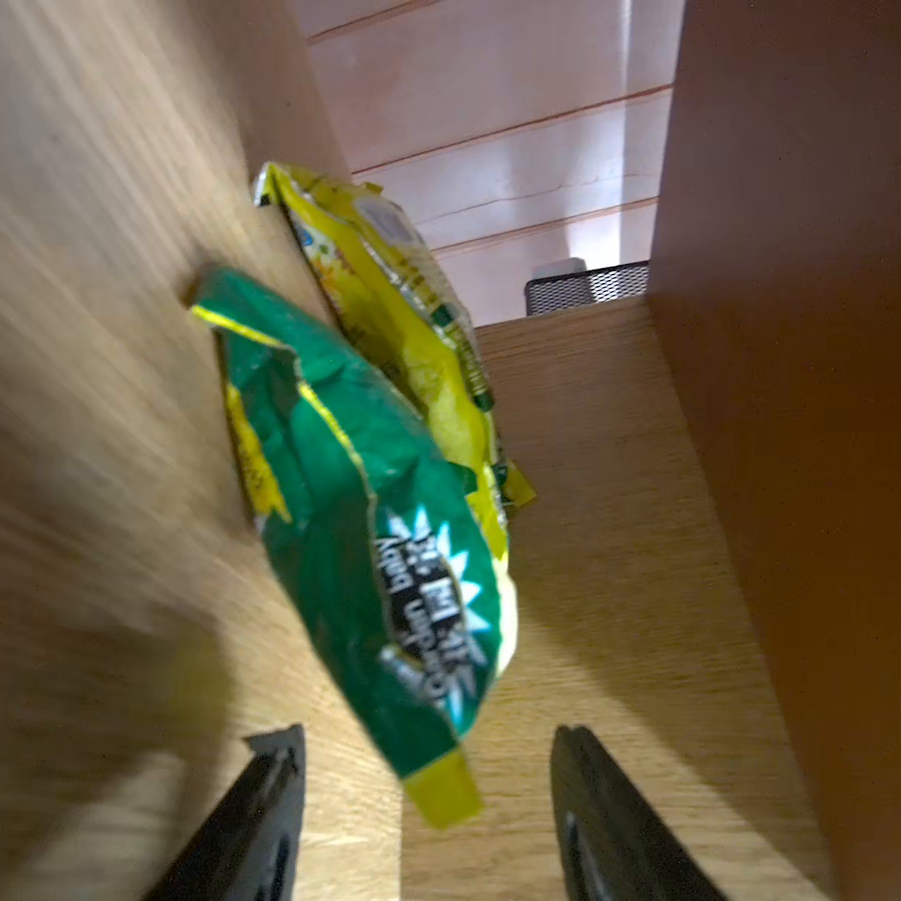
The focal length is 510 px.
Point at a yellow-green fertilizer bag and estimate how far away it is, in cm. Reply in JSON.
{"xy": [404, 595], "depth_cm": 8.5}
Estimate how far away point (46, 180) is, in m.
0.071
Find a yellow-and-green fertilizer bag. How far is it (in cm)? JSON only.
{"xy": [404, 320], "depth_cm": 14.7}
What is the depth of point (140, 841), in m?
0.079
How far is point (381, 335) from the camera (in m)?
0.156
